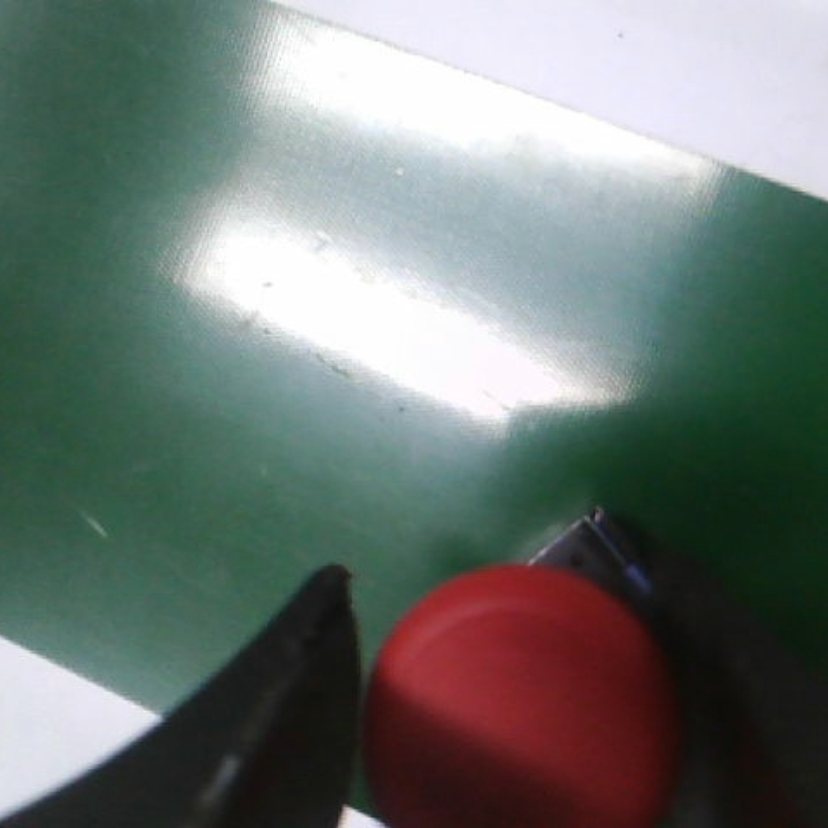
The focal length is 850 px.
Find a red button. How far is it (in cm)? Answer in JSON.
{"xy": [523, 711], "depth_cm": 9.7}
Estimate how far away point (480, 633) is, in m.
0.101
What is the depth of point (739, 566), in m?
0.168
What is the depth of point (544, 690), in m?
0.098
